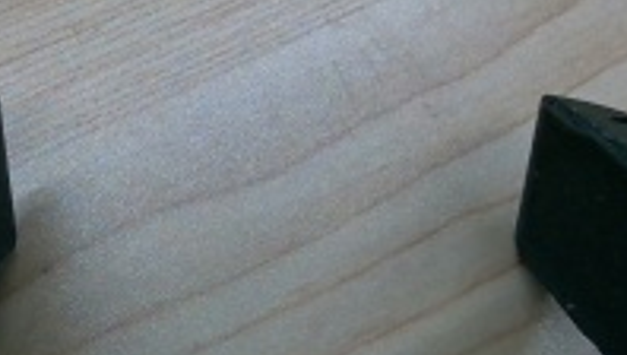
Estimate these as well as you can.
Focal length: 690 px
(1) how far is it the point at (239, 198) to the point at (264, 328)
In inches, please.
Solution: About 0.8 inches.
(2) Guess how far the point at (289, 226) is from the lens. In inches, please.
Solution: About 4.2 inches.
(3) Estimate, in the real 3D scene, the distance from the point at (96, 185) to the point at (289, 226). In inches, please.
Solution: About 1.2 inches.
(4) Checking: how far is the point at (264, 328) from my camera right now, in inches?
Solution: About 4.0 inches.
